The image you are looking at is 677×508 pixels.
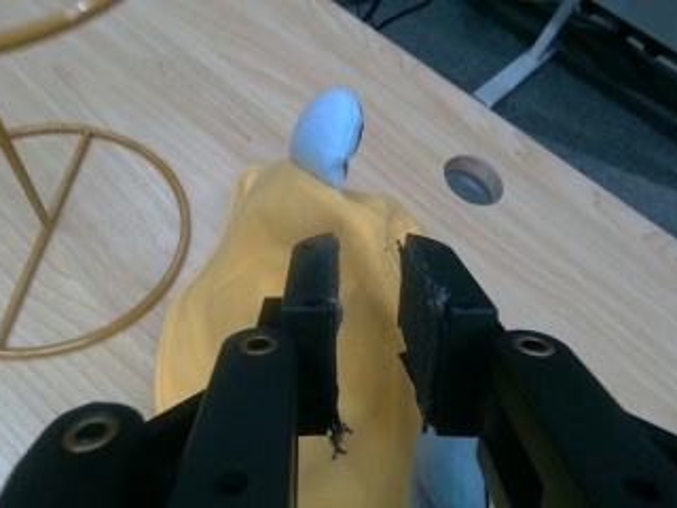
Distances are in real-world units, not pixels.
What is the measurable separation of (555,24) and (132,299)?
1.593m

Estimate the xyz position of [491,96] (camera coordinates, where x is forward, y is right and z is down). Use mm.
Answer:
(1369, 451, -465)

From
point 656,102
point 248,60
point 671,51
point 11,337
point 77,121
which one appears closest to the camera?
point 11,337

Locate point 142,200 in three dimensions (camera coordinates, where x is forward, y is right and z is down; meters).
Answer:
(0.292, -0.126, -0.035)

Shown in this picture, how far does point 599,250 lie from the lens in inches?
14.18

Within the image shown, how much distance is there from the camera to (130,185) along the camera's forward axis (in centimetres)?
29.5

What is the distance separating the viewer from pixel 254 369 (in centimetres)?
6.5

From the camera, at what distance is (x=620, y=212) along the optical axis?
387 mm

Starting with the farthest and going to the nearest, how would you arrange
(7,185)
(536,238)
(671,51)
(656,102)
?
1. (656,102)
2. (671,51)
3. (536,238)
4. (7,185)

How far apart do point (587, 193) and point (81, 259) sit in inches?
15.08

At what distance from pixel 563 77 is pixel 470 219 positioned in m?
1.497

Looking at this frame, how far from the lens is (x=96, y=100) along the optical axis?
32.3cm

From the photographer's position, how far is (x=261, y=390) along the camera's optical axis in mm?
60

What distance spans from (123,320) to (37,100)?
182 mm

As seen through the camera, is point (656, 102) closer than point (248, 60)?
No

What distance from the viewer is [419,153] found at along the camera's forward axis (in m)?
0.370

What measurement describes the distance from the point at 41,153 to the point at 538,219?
359mm

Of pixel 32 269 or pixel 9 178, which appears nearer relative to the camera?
pixel 32 269

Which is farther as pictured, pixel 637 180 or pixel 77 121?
pixel 637 180

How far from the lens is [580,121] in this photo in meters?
1.461

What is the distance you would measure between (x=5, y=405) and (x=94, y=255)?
0.090 meters

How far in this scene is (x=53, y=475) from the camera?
4.8cm

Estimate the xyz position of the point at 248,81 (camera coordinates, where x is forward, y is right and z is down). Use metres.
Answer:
(0.368, -0.073, -0.139)
